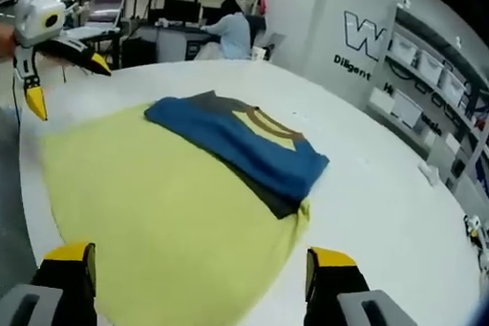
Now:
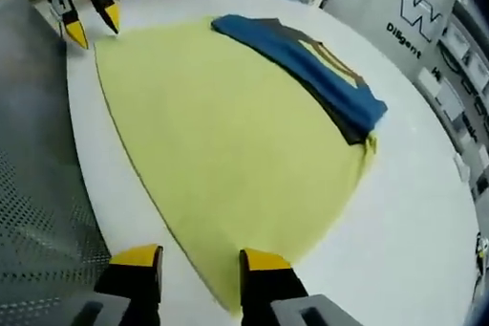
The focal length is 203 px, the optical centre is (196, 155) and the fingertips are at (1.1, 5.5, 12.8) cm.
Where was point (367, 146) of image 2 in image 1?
[299, 216]
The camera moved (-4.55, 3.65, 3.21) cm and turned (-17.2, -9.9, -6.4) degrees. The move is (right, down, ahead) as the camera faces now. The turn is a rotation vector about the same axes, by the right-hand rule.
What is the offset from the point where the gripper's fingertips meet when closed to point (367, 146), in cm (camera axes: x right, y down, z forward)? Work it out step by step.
In image 1: (299, 216)
Lens distortion: too large to triangulate
Depth: about 17.9 cm
Right of the camera: about 20.5 cm
Down from the camera: about -1.1 cm
Offset = (right, down, depth) - fingertips = (20.5, -1.1, 17.9) - (1.1, 5.5, 12.8) = (19.4, -6.6, 5.1) cm
Between the fingers? no
